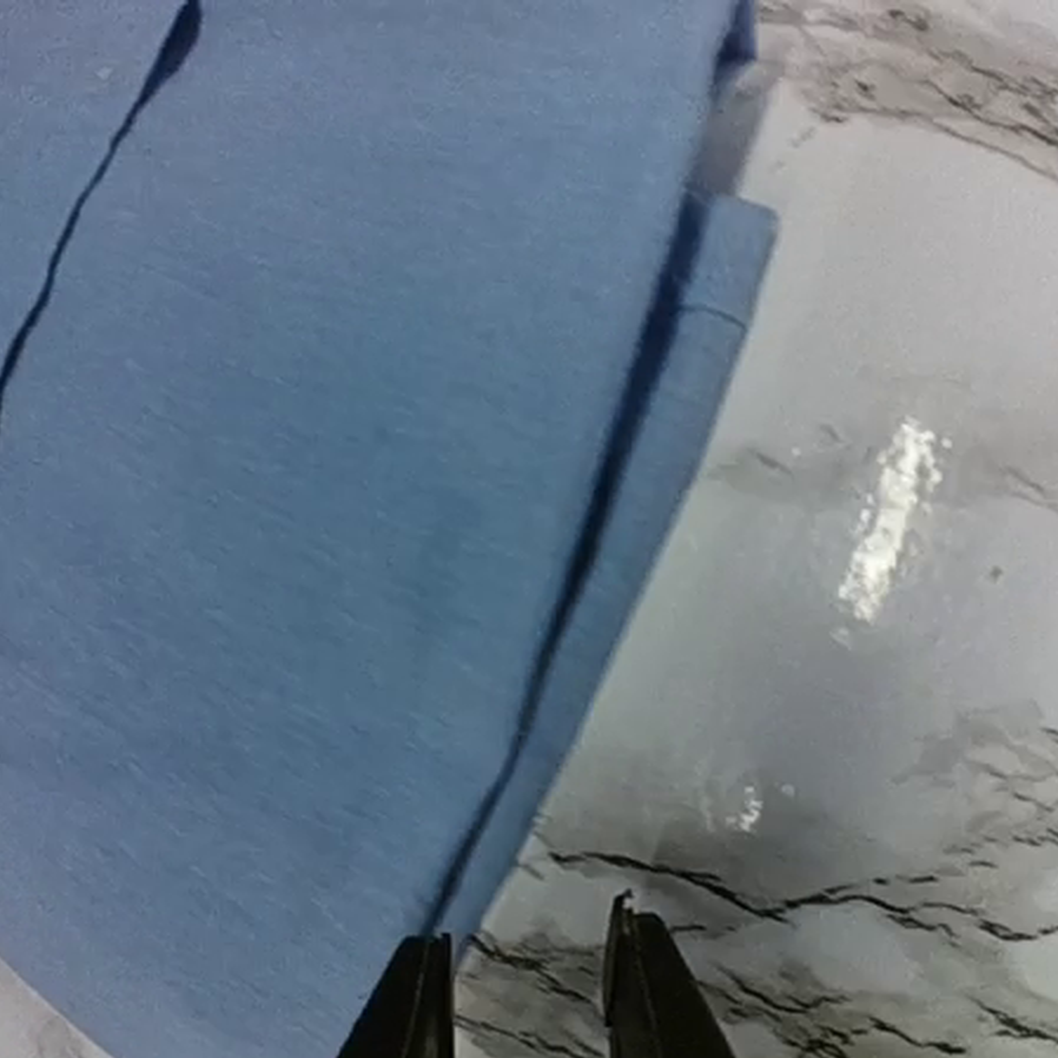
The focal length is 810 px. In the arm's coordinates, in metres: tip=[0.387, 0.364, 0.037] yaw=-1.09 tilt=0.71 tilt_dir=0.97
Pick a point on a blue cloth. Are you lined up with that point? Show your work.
Blue cloth: pixel (248, 406)
Spot straight below the gripper: (575, 912)
Error right in the image: about -0.062 m
Error up in the image: about 0.090 m
Image right, in the arm's axes = (cos(yaw), sin(yaw)) = (cos(-1.09), sin(-1.09)) = (0.462, -0.887)
Image up, in the arm's axes = (-sin(yaw), cos(yaw)) = (0.887, 0.462)
Move = error right * image right + error up * image up = -0.062 * (0.462, -0.887) + 0.090 * (0.887, 0.462) = (0.051, 0.097) m
New position = tip + move = (0.387, 0.364) + (0.051, 0.097) = (0.438, 0.461) m
Length of the move = sqrt(0.051^2 + 0.097^2) = 0.110 m
Lined up (within 0.02 m)? 0.110 >= 0.02, so no
